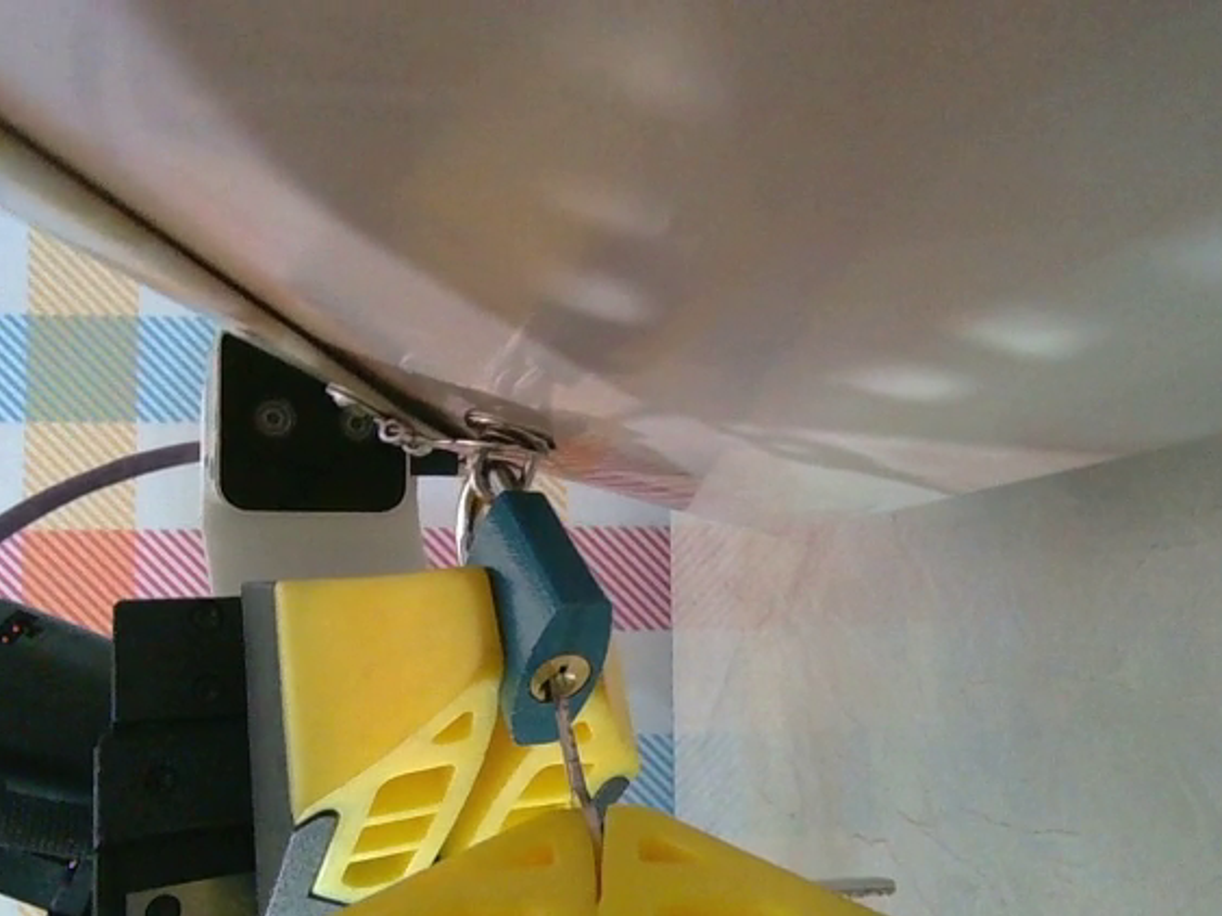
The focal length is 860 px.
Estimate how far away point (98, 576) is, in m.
0.678
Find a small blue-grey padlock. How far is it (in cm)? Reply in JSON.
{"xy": [554, 606], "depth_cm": 10.1}
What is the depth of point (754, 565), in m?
0.423
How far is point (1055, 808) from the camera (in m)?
0.189
